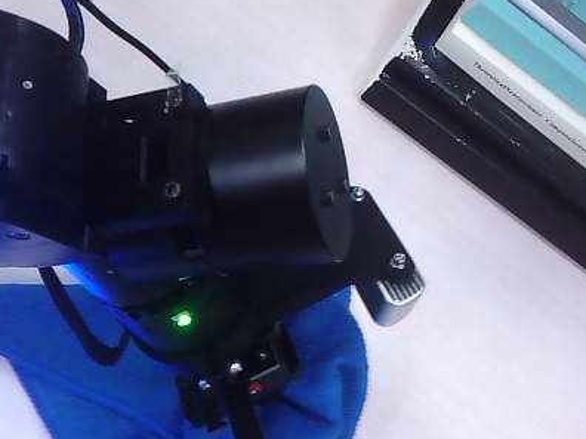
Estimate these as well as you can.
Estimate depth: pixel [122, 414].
0.367 meters.
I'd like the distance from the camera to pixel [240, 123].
0.207 meters.
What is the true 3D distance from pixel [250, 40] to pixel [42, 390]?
0.270 meters.
